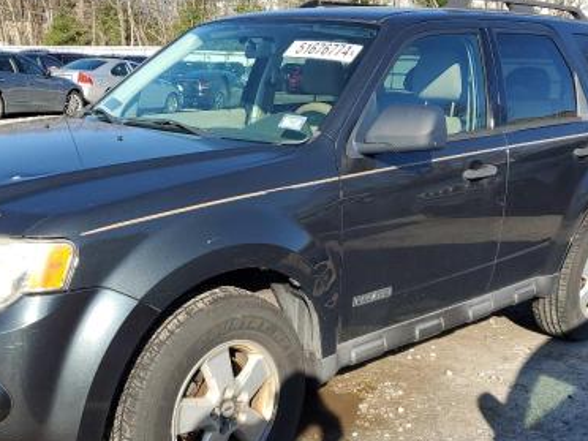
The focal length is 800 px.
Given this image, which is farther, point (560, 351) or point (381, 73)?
point (560, 351)

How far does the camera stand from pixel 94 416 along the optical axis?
2571 mm

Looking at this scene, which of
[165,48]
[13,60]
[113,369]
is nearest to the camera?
[113,369]

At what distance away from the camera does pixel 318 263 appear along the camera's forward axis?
3191mm

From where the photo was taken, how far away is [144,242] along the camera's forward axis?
2.64 meters

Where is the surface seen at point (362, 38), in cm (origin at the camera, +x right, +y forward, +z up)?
(31, 367, 81)

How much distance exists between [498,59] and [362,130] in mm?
1219

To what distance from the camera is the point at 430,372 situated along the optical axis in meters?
4.54

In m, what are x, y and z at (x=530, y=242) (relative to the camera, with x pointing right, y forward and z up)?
(1.30, 4.48, -0.12)

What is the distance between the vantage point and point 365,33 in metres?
3.70

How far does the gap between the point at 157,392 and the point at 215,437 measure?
0.40 meters

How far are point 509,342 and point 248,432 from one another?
2.55m

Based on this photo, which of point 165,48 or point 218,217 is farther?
point 165,48

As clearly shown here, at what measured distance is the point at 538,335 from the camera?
529 centimetres

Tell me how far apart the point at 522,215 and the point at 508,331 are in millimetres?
1284

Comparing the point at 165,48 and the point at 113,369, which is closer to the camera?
the point at 113,369

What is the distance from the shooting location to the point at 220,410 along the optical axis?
9.77 feet

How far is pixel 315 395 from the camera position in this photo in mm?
4136

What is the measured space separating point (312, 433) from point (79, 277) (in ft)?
5.48

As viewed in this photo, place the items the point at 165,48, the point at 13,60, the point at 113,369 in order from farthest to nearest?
the point at 13,60
the point at 165,48
the point at 113,369

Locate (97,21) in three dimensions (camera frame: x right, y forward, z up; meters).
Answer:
(-13.30, 54.61, 13.42)

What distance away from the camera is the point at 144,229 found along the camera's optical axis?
2.65 m

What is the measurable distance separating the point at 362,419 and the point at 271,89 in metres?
1.65
